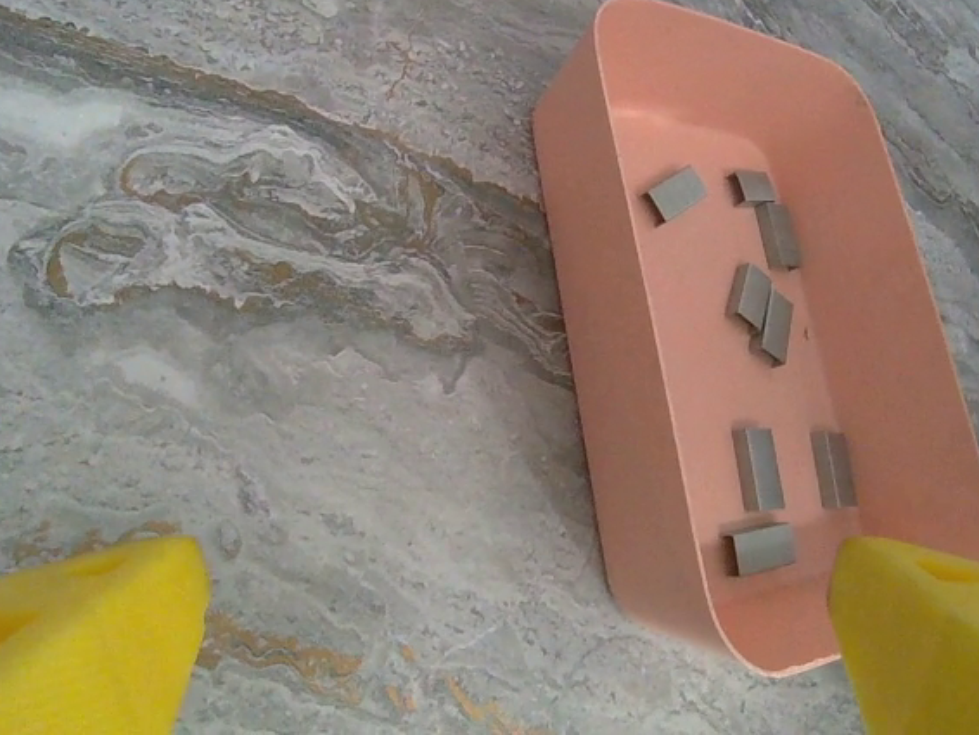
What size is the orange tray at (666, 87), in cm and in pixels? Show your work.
True span ≈ 18.1 cm
Edges: (654, 0), (832, 658)
Span in pixels = √((832 - 654)² + (658 - 0)²) = 682 px
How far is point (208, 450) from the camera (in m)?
0.145
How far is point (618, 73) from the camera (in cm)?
22.0
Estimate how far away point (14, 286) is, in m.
0.136
